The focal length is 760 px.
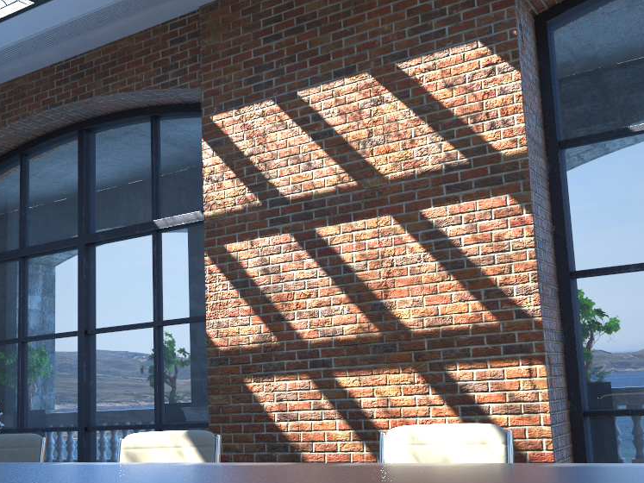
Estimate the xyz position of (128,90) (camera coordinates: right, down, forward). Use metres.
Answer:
(-1.54, -1.21, 6.28)

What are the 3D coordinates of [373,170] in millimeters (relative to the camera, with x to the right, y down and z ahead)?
(332, -453, 4898)

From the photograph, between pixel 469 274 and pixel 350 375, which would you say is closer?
pixel 469 274

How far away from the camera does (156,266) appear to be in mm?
6446

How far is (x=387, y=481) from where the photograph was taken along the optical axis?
2.15 m

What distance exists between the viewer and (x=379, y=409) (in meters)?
4.64

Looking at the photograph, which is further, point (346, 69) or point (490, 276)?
point (346, 69)

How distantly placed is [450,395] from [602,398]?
899mm

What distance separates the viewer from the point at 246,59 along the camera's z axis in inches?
221

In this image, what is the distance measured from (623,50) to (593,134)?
0.54 metres

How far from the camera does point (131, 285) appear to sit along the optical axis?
261 inches

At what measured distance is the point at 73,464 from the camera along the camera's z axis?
3.42m

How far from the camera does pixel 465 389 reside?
4351mm

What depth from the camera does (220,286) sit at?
5455 millimetres

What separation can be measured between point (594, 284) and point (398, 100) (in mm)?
1663

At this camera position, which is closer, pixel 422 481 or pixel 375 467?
pixel 422 481

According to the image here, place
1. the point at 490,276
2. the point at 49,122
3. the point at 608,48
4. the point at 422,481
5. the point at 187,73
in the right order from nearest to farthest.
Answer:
the point at 422,481 → the point at 490,276 → the point at 608,48 → the point at 187,73 → the point at 49,122

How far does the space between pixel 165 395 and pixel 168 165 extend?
192 cm

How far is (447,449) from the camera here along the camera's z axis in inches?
113

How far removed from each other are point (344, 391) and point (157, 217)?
2588mm

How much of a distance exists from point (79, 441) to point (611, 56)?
5182 mm

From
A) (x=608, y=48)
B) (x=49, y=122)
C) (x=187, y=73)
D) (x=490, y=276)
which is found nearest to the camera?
(x=490, y=276)

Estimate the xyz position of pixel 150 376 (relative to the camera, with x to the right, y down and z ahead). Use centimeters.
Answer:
(-142, 112, 636)
